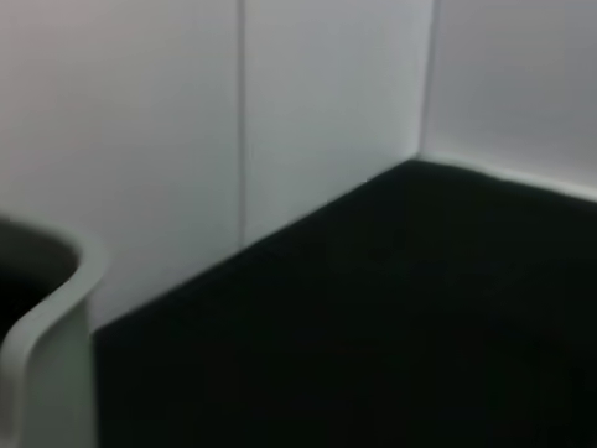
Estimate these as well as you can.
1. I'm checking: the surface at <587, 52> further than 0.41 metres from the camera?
Yes
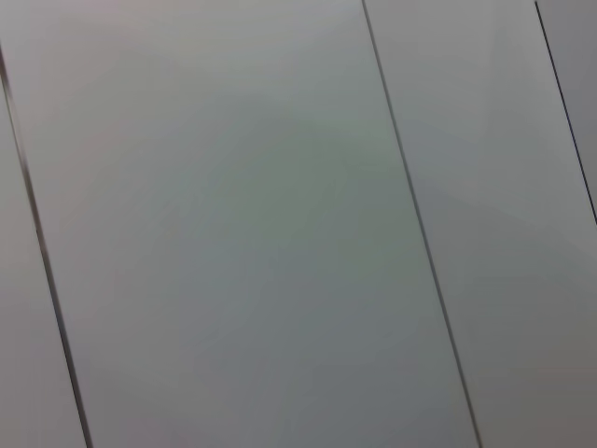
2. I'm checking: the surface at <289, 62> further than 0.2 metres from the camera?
Yes
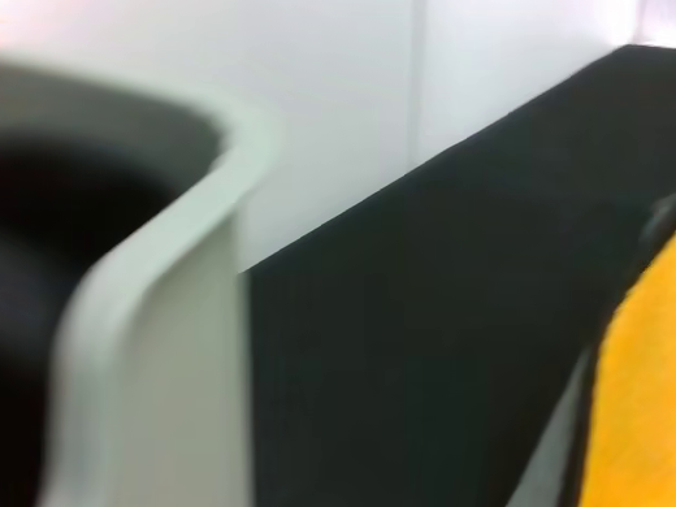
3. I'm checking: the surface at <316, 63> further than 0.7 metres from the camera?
No
